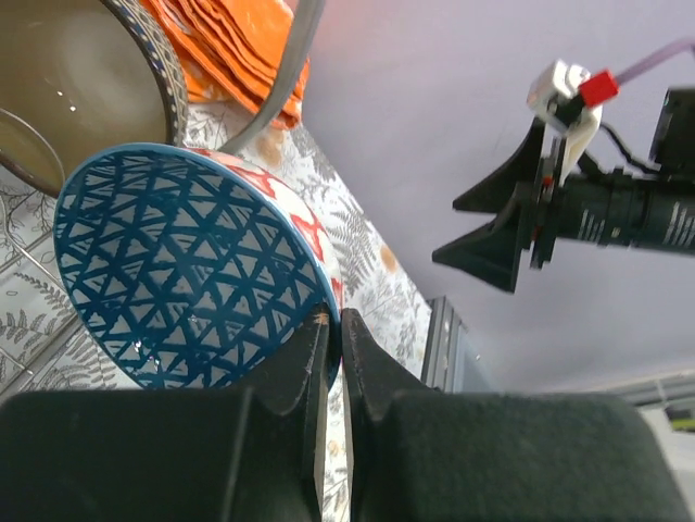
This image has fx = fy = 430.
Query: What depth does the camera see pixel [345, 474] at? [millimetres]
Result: around 383 millimetres
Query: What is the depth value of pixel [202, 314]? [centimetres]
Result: around 19.2 centimetres
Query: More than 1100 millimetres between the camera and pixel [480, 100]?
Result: no
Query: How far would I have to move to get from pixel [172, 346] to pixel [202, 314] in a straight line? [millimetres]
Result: around 19 millimetres
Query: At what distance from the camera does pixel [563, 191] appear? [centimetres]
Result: around 31.8 centimetres
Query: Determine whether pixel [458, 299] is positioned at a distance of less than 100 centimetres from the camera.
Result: yes
